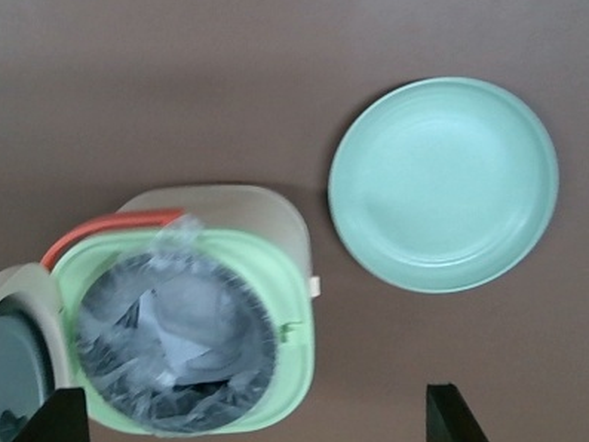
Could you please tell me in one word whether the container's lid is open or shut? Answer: Open
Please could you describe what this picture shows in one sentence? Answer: Seen from above, a pale bin-like container with a green rim, a red handle and a clear plastic liner sits beside a mint-green plate on a brown surface, with two dark gripper fingers at the bottom edge.
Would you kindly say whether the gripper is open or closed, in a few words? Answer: The gripper is open.
